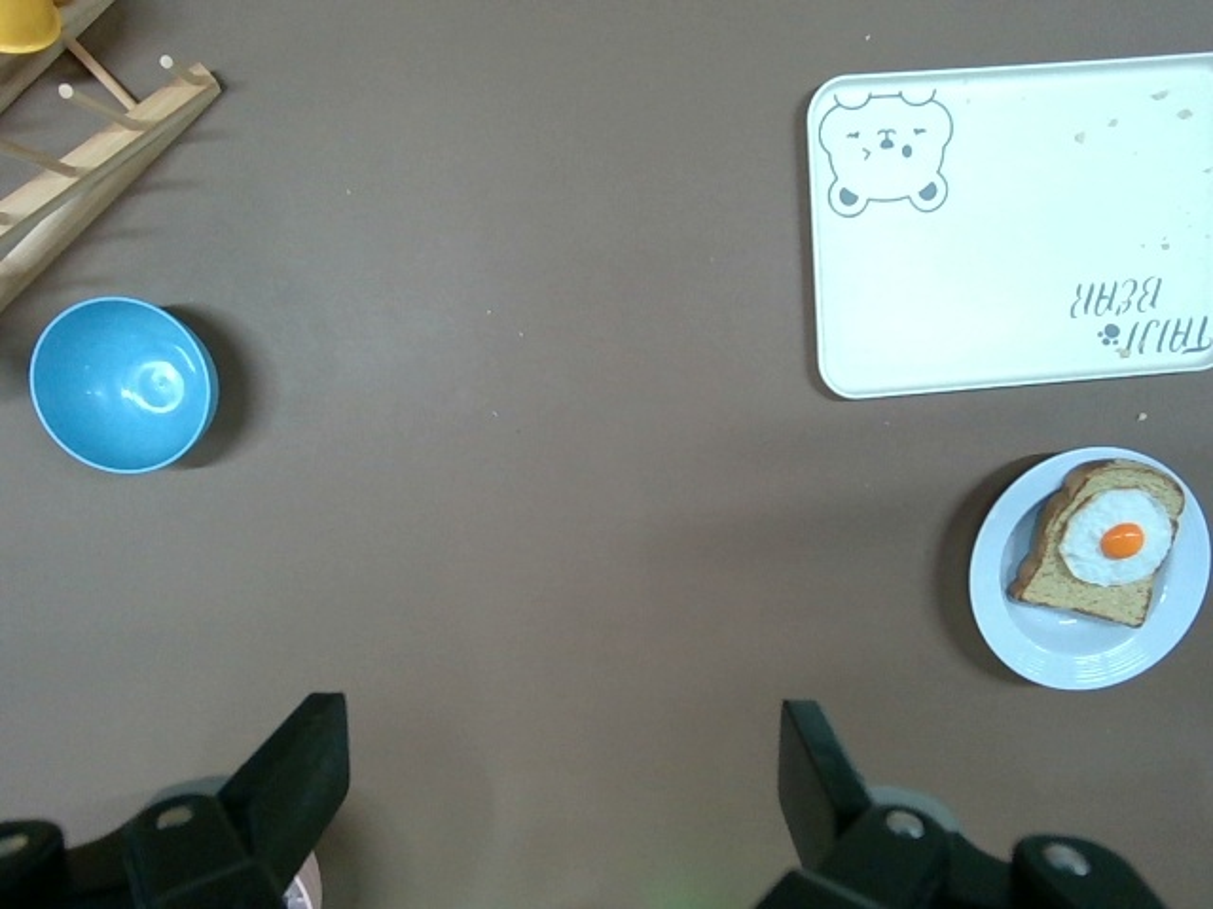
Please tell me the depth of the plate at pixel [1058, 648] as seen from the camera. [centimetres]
65.9cm
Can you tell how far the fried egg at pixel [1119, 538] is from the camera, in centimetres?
62.1cm
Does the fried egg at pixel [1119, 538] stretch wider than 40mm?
yes
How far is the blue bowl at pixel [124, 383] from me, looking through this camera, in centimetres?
59.2cm
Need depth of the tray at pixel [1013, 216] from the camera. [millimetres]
631mm
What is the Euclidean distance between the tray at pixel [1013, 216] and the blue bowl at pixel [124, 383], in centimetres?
75.9cm
